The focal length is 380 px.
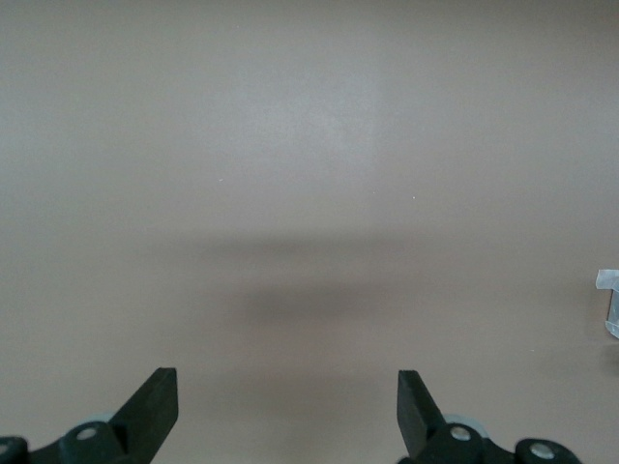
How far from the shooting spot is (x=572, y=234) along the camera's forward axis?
545 millimetres

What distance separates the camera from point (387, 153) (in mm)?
519

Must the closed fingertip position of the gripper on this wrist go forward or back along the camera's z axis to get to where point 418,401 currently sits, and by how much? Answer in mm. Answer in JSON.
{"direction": "back", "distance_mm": 42}

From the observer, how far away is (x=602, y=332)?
0.58 meters

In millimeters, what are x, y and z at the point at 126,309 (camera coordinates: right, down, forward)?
(-278, 110, 557)

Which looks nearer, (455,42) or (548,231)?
(455,42)

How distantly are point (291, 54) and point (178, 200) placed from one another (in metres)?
0.25

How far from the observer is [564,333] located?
0.58 meters

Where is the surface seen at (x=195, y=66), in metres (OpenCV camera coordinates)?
(-0.154, -0.225, 0.493)

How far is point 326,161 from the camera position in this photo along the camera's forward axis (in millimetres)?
520

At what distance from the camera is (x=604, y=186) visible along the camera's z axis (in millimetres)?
532

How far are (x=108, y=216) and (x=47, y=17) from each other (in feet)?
0.86

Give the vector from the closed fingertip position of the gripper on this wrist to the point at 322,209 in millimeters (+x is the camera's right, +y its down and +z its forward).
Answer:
(25, -100, 368)

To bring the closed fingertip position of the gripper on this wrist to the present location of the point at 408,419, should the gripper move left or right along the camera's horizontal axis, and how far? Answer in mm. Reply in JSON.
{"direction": "right", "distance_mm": 44}

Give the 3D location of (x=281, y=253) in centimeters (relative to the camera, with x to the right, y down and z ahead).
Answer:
(-4.4, 2.5, 54.4)

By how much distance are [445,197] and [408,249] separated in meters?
0.09

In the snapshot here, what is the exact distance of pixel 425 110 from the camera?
1.669ft

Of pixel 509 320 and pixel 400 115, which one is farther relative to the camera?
pixel 509 320

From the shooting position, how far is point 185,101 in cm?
50.2

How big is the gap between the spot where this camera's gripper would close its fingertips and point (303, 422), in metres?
0.49

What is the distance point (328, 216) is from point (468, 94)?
25.2 cm

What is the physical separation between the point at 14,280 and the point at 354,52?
1.915 feet

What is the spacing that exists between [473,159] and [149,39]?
465 millimetres

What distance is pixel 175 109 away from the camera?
19.82 inches
